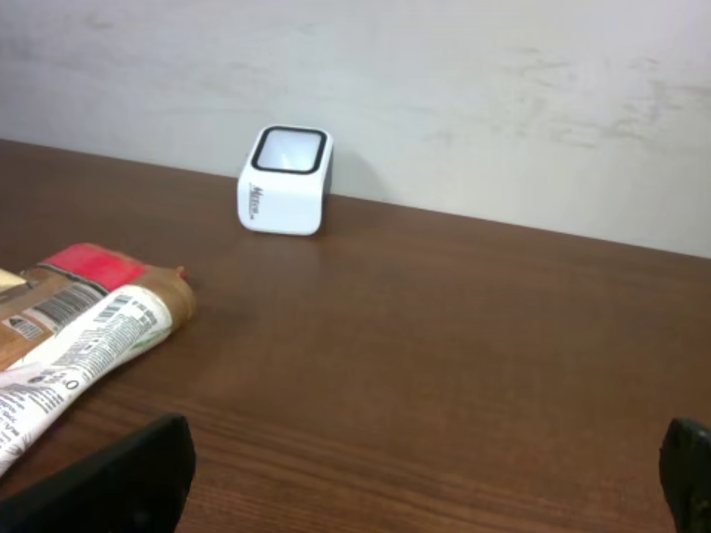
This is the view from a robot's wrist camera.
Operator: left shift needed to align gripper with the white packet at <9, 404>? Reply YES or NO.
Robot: YES.
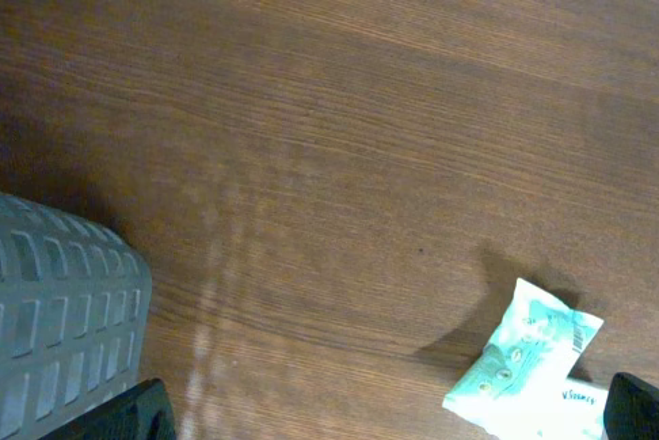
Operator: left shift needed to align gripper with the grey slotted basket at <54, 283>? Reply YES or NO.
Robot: YES.
